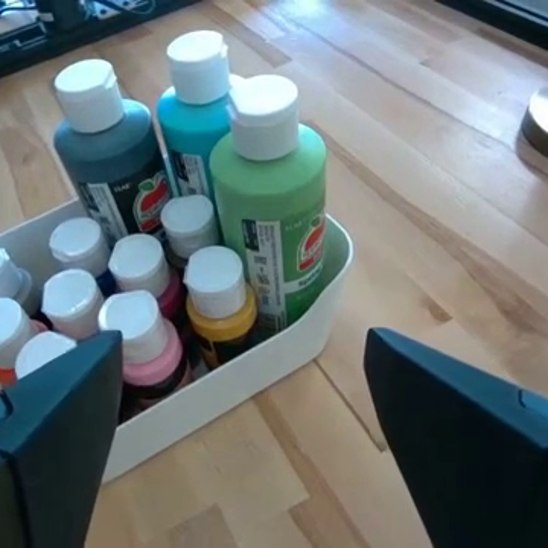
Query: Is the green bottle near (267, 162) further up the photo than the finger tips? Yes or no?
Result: Yes.
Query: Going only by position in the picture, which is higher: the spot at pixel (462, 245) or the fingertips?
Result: In the picture, the spot at pixel (462, 245) appears higher than the fingertips.
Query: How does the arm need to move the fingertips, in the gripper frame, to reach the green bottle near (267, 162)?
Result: The move that takes the tool tip to the green bottle, in its own frame, is 12 mm right, 26 mm up and 106 mm forward.
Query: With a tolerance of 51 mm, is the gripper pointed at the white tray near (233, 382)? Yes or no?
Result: no
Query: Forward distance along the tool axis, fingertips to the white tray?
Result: The along-axis distance from the fingertips to the white tray works out to 127 mm.
